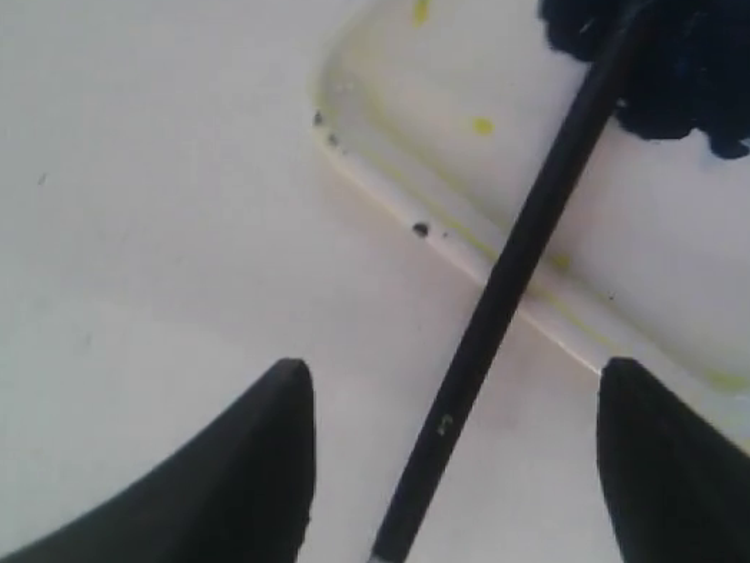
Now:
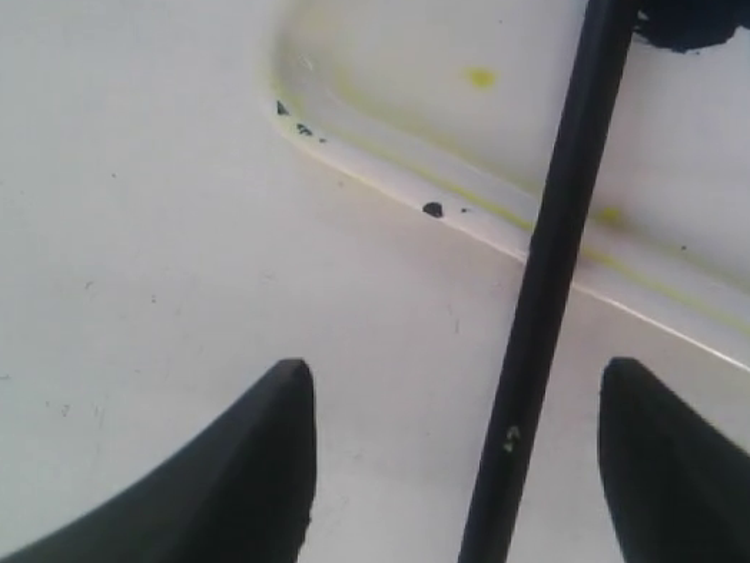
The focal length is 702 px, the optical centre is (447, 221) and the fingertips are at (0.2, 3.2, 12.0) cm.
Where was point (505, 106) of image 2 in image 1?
[497, 155]
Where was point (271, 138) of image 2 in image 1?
[302, 139]
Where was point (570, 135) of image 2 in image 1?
[544, 186]
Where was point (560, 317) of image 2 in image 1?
[502, 334]
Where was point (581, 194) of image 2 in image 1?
[541, 236]
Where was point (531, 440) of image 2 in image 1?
[460, 428]
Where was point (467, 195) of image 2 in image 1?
[451, 223]
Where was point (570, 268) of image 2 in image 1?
[519, 293]
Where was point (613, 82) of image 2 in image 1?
[585, 153]
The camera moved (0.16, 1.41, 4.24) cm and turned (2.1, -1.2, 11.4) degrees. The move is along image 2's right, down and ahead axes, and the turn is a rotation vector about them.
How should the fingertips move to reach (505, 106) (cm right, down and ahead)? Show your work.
In image 1: (497, 155)
Lens distortion: small
With the camera's turn undone = (497, 155) rotated by (-2.1, 1.2, -11.4) degrees = (500, 171)
Shift in y = 171 - 106 = 65 px
Pixels from centre = 171 - 221 = -50 px
Depth = (focal length · move down - pixels from centre · move ahead) / shift = (702 · 1.41 - (-50) · 4.24) / 65 = (989.82 - (-212)) / 65 = 1201.82 / 65 = 18.5 cm
Right of the camera = (x - centre x) · depth / focal length = (505 - 447) · 18.5 / 702 = 1.5 cm
Down from the camera = (y - centre y) · depth / focal length = (106 - 221) · 18.5 / 702 = -3.0 cm
Offset = (right, down, depth) - fingertips = (1.5, -3.0, 18.5) - (0.2, 3.2, 12.0) = (1.3, -6.2, 6.5) cm
Between the fingers? no
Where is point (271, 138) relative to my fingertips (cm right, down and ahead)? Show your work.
In image 1: (302, 139)
Lens distortion: small
With the camera's turn undone = (302, 139) rotated by (-2.1, 1.2, -11.4) degrees = (307, 194)
Shift in y = 194 - 138 = 56 px
Pixels from centre = 194 - 221 = -27 px
Depth = (focal length · move down - pixels from centre · move ahead) / shift = (702 · 1.41 - (-27) · 4.24) / 56 = (989.82 - (-114.48)) / 56 = 1104.3 / 56 = 19.7 cm
Right of the camera = (x - centre x) · depth / focal length = (271 - 447) · 19.7 / 702 = -4.9 cm
Down from the camera = (y - centre y) · depth / focal length = (138 - 221) · 19.7 / 702 = -2.3 cm
Offset = (right, down, depth) - fingertips = (-4.9, -2.3, 19.7) - (0.2, 3.2, 12.0) = (-5.1, -5.5, 7.7) cm
Between the fingers? no
